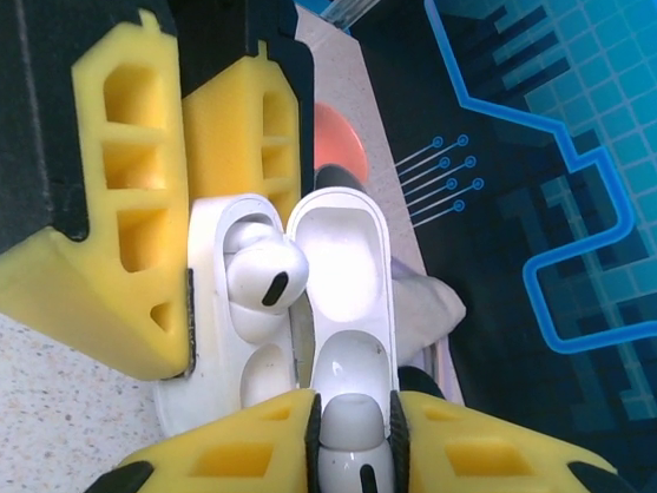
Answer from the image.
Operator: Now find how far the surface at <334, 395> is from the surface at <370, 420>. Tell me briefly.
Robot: Best guess: 1.5 cm.
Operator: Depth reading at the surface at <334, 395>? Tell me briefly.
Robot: 9.8 cm from the camera.
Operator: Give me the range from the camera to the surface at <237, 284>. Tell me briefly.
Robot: 8.4 cm, roughly.
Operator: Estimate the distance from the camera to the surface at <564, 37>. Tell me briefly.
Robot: Around 60.1 cm.
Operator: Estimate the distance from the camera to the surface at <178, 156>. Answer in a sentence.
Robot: That's 8.3 cm.
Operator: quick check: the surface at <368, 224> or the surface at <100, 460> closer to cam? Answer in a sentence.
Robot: It looks like the surface at <368, 224> is nearer.
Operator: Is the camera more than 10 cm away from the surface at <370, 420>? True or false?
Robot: False.
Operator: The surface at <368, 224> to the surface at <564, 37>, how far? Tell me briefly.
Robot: Best guess: 65.4 cm.
